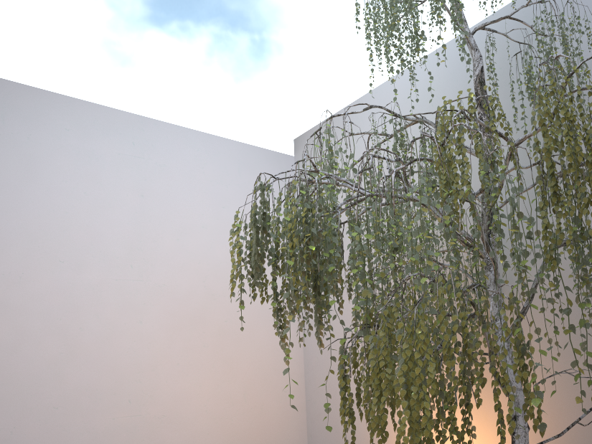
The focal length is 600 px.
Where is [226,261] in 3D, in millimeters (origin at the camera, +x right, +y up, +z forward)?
(-502, -301, 4745)

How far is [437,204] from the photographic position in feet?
6.45

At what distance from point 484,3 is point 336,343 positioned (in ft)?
8.52

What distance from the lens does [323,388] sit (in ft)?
15.1

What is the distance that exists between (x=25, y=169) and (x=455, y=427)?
3285 millimetres

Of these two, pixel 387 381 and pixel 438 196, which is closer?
pixel 387 381

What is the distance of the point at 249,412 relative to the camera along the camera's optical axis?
4.48 metres

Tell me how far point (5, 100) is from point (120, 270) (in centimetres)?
121

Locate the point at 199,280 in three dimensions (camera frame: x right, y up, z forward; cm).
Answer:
(-67, -43, 458)

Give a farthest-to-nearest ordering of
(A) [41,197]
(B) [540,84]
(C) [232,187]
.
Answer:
(C) [232,187], (A) [41,197], (B) [540,84]

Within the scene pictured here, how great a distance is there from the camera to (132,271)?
4.33 m

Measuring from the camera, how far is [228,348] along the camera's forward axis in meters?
4.54

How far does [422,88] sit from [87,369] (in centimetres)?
278

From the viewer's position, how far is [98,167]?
14.5ft

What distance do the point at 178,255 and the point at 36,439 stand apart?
1415 mm

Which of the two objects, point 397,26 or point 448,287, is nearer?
point 448,287

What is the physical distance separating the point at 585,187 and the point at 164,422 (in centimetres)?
321

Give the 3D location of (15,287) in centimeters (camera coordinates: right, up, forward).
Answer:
(-157, -39, 393)

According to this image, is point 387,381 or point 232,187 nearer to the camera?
point 387,381

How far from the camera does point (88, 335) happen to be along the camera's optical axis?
406cm

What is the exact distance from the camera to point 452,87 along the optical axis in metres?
3.97

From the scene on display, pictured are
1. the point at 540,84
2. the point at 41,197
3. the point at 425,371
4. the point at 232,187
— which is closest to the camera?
the point at 425,371

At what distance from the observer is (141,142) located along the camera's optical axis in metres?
4.65
